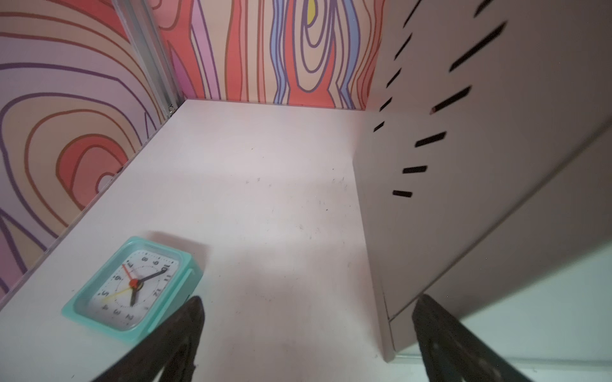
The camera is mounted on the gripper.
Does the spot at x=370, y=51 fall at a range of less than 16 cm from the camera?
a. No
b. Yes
a
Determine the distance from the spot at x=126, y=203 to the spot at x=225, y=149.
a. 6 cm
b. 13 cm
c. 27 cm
b
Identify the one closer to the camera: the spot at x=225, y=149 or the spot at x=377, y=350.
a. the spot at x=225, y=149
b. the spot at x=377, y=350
b
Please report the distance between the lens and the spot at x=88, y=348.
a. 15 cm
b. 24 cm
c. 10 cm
a
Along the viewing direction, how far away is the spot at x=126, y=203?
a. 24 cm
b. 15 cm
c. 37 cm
a
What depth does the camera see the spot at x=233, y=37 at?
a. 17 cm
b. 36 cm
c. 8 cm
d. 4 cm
b
